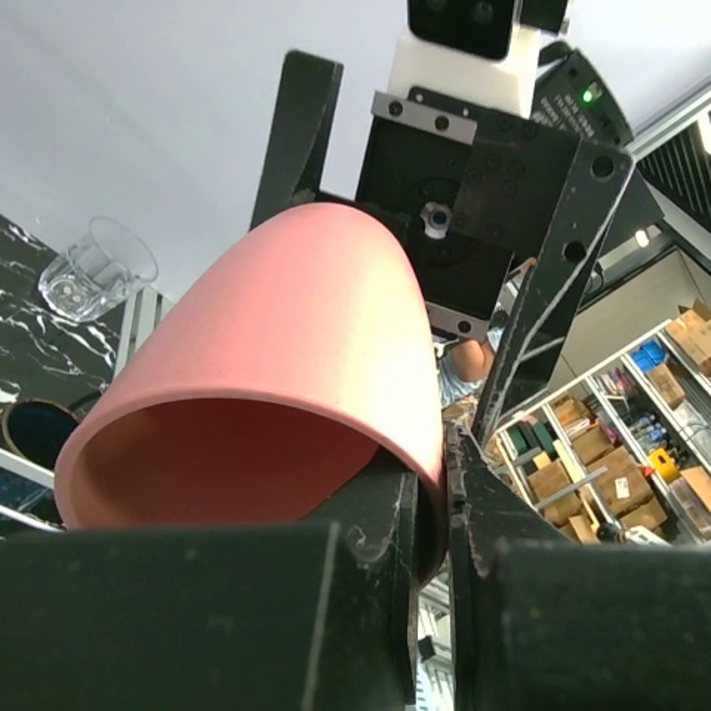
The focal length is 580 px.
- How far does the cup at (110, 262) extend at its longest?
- 12 cm
